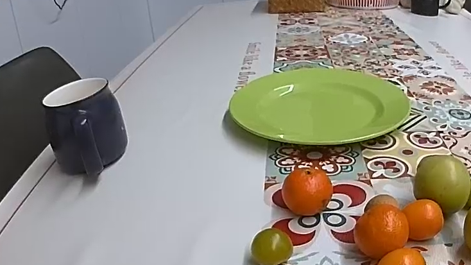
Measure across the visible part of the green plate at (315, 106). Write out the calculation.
True size ≈ 21.7 cm
Edge pixels: (229, 106), (409, 106)
Size in pixels = 409 - 229 = 180 px
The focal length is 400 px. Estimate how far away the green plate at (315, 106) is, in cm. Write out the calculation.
Distance from the camera = focal length * true size / size in pixels = 400 * 21.7 / 180 = 48.2 cm
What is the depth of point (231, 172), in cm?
38.9
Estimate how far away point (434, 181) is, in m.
0.29
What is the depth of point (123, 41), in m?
1.70
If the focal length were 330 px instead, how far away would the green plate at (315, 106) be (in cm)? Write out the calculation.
Distance from the camera = focal length * true size / size in pixels = 330 * 21.7 / 180 = 39.8 cm
